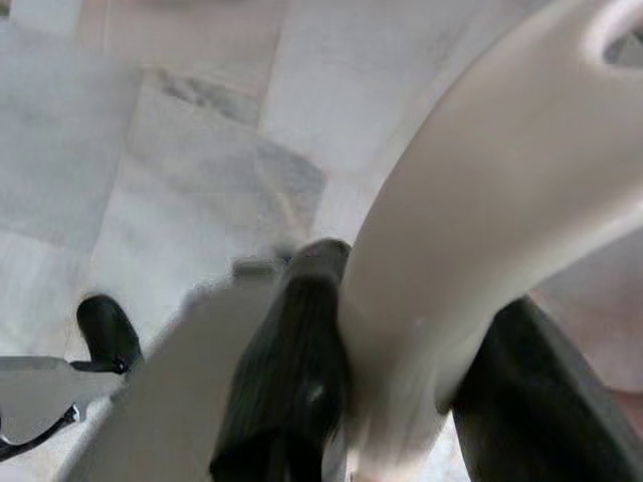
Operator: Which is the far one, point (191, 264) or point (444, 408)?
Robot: Point (191, 264).
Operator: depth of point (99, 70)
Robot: ~25in.
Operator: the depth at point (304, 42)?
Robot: ~25in.
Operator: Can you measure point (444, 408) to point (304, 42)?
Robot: ~26in.
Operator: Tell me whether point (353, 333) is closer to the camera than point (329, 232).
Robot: Yes.
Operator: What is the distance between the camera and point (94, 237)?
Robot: ~26in.
